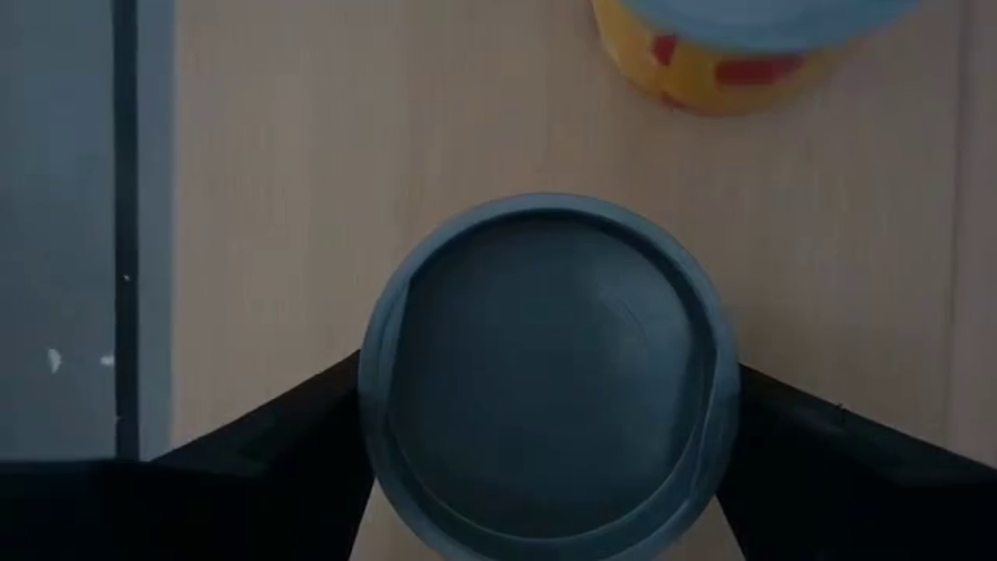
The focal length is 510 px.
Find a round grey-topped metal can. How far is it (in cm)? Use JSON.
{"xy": [544, 374], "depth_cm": 8.9}
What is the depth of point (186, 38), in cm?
14.5
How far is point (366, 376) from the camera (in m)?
0.083
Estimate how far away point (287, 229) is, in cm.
13.8
